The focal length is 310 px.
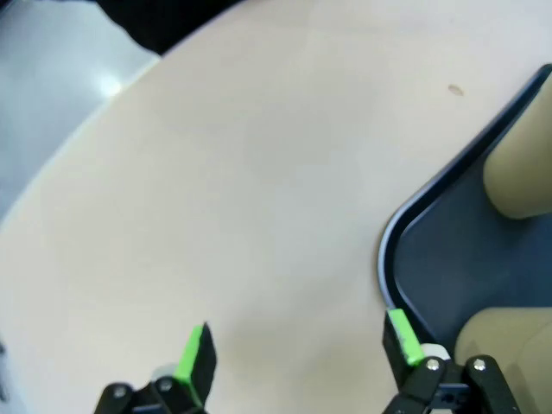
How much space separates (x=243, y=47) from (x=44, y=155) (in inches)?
69.29

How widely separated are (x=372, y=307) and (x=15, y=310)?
424mm

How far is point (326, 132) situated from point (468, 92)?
0.144 m

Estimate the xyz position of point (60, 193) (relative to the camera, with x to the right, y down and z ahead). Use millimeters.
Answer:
(-252, -17, 308)

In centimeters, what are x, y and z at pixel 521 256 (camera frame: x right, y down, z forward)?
(20.5, 4.0, 20.5)

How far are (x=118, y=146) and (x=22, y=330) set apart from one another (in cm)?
27.5

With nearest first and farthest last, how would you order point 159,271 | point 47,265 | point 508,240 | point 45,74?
point 508,240, point 159,271, point 47,265, point 45,74

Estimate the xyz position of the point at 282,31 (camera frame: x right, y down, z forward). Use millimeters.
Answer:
(7, -180, 291)

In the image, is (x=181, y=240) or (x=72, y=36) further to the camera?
(x=72, y=36)

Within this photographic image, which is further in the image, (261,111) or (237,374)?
(261,111)

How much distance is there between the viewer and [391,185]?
24.1 centimetres

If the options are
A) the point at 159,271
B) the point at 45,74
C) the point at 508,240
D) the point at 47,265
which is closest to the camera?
the point at 508,240

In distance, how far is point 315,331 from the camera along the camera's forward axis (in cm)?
23.0

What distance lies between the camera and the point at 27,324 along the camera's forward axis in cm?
28.6

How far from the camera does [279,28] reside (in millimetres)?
292

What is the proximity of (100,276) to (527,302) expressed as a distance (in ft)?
1.296

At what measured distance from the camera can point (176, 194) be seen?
0.275m

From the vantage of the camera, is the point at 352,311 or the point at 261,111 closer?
the point at 352,311

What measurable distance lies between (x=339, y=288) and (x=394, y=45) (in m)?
0.231

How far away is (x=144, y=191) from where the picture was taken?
0.927ft

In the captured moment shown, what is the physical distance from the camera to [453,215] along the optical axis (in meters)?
0.223

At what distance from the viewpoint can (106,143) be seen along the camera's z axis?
0.306 metres

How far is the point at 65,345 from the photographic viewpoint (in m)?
0.270
